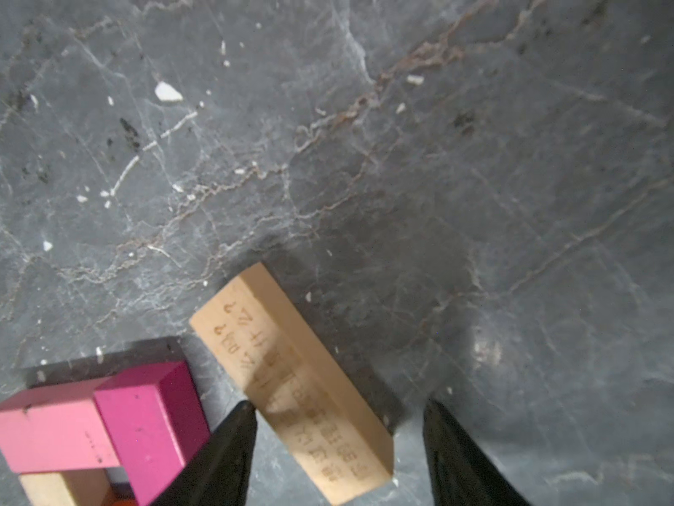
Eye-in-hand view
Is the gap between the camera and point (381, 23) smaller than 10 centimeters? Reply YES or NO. YES
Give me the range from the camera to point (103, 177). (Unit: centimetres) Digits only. 10.1
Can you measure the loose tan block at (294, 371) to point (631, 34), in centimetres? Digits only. 11.8
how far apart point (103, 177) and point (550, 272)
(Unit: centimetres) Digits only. 14.7
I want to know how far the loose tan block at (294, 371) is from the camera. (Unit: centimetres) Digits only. 8.6
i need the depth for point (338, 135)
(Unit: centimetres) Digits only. 8.3
